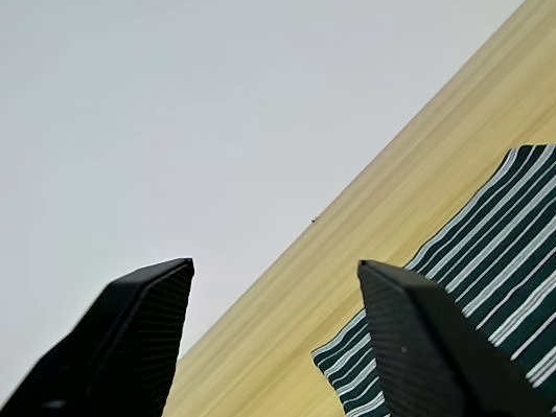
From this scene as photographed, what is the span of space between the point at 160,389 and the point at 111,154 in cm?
70.7

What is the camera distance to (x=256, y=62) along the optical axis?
0.672 metres

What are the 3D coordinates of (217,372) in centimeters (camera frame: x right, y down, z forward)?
(-9.8, 26.8, 49.3)

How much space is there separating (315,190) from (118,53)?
488 millimetres

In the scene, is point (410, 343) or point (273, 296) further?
point (273, 296)

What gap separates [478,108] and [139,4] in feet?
2.098

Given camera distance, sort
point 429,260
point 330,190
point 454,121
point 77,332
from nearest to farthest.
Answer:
point 77,332, point 429,260, point 454,121, point 330,190

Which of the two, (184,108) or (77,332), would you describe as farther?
(184,108)

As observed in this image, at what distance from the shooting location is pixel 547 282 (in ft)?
0.703

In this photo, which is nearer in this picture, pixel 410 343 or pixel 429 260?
pixel 410 343

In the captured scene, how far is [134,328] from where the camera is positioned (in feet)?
0.203

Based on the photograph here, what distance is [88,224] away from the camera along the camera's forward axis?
0.689 meters

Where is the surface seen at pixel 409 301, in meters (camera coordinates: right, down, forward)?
(0.028, 0.020, 0.068)

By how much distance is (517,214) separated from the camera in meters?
0.283

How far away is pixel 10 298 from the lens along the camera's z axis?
0.698 m

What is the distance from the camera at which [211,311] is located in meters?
0.728

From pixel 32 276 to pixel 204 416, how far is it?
55.3 cm

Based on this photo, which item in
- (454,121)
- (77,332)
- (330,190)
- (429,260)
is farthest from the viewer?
(330,190)

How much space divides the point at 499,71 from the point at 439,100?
12.2 cm

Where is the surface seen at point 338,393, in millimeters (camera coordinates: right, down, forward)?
(54, 167, 275)

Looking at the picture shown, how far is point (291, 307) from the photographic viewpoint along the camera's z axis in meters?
0.482

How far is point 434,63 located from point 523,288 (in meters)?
0.587

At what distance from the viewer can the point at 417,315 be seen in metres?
0.064
